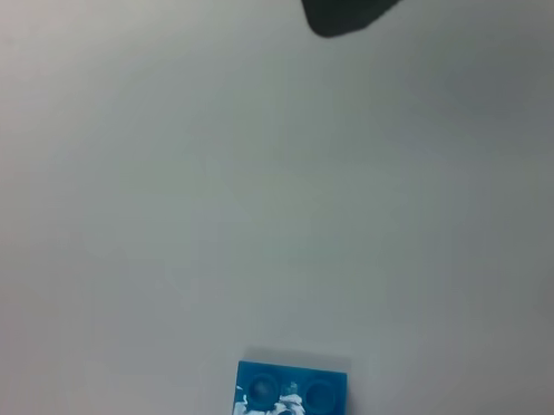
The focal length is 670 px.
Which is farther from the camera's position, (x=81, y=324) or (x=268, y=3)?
(x=268, y=3)

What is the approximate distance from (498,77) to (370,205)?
0.063 m

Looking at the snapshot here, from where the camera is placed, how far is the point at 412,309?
0.202 metres

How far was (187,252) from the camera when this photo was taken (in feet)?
0.682

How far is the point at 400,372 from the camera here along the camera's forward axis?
0.642ft

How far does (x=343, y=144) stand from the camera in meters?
0.220

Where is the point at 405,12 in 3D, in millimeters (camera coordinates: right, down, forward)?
(44, -67, 237)

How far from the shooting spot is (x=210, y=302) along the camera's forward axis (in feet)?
0.665

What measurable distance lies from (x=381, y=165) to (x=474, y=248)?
0.126ft

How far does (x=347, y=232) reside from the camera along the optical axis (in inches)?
8.26

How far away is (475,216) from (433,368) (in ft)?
0.161

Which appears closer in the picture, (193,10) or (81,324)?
(81,324)

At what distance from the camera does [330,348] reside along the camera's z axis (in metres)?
0.198

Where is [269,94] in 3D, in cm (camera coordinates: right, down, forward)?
(-0.3, -3.8, 22.6)

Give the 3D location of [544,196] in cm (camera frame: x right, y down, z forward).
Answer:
(8.3, -0.3, 21.4)

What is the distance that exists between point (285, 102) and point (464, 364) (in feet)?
0.326

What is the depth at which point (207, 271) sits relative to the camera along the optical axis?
0.206 metres

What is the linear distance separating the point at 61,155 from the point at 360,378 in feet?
0.385

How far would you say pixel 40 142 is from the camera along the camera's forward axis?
22.1 centimetres

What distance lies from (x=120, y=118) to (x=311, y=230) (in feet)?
0.241
